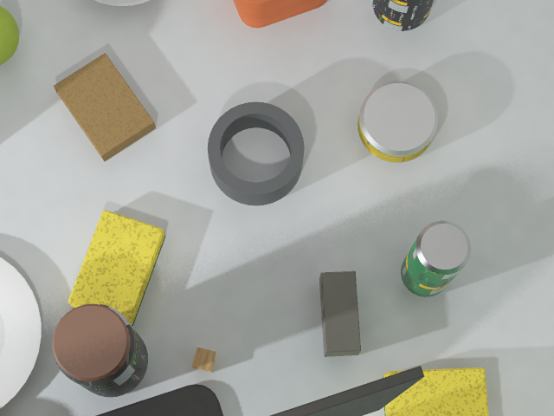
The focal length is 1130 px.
| depth reading for the spot at <377, 368> | 1.18 meters. |
| the block at <339, 314> camera range | 1.16 meters. |
| the sponge at <118, 264> distance from lens | 1.18 meters. |
| proximity winner the spot at <417, 146> vs the spot at <372, 405> | The spot at <372, 405>. |
| depth reading for the can at <435, 258> | 1.08 meters. |
